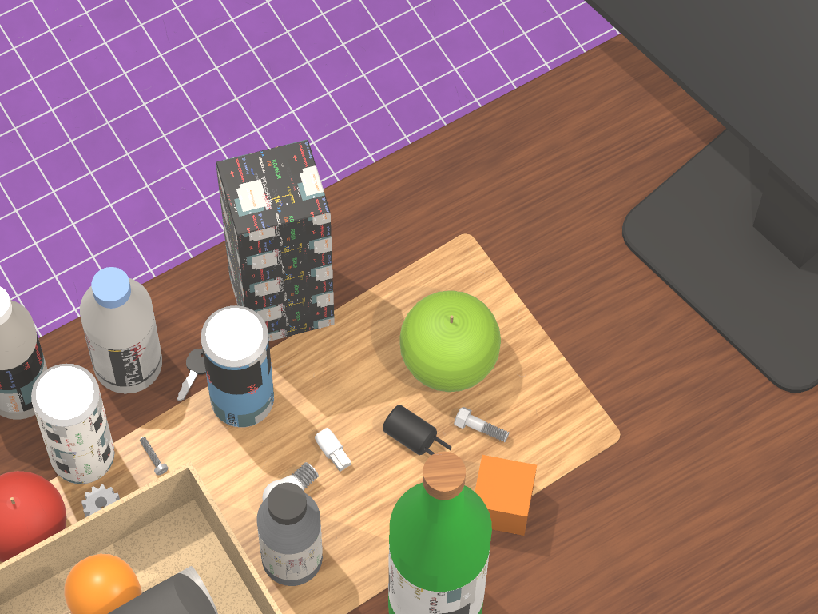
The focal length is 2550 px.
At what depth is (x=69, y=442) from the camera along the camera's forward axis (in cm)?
200.5

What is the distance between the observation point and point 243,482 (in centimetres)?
209.5

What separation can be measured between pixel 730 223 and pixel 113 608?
0.634m

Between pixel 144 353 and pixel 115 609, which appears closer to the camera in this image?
pixel 115 609

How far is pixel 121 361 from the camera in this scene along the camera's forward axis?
206.8cm

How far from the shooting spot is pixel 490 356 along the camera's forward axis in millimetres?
2085

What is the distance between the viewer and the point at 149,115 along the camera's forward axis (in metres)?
3.273

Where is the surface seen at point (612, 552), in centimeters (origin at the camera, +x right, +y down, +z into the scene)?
(16.6, 19.9, 207.5)

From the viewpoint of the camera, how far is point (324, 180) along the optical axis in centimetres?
323.6

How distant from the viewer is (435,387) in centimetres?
209.4

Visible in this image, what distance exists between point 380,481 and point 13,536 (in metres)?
0.304

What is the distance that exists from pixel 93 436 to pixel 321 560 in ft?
0.689

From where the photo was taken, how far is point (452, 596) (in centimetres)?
191.3

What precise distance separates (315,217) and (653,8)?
32.8cm

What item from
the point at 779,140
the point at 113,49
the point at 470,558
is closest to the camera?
the point at 470,558

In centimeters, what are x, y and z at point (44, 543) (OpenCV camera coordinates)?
(-28.5, 18.5, 199.2)

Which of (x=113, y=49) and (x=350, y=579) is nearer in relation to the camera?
(x=350, y=579)
